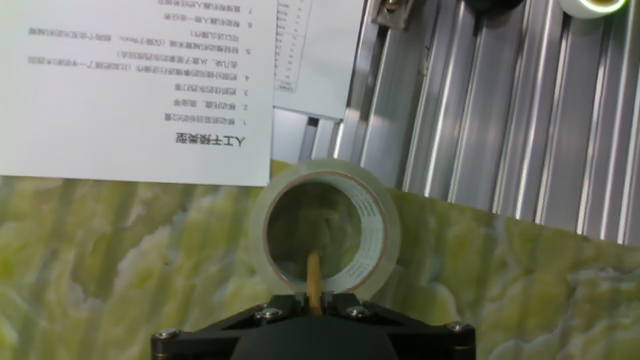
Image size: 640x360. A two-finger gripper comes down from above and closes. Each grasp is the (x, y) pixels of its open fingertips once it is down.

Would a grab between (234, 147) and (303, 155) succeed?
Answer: No

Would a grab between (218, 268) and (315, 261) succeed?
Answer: Yes

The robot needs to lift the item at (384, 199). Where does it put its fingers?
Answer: [[322, 196], [325, 148]]

